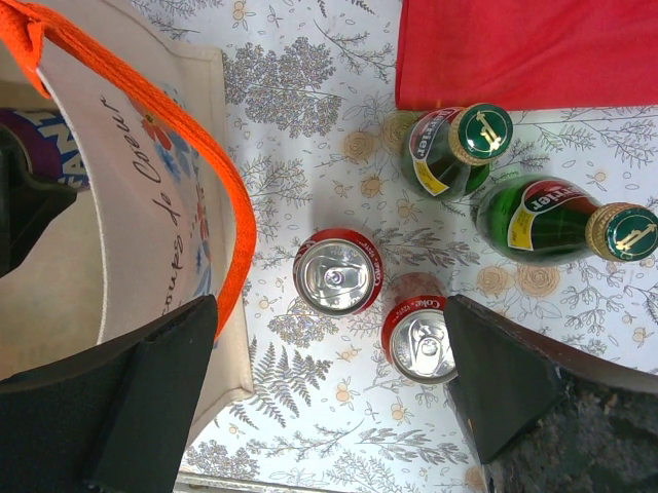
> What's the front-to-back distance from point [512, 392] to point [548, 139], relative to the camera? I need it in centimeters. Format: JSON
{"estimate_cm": 26.0}
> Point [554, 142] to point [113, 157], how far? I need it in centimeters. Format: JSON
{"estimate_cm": 34.9}
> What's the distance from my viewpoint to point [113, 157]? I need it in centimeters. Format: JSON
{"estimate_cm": 18.0}
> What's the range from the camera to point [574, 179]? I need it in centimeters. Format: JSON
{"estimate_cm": 35.7}
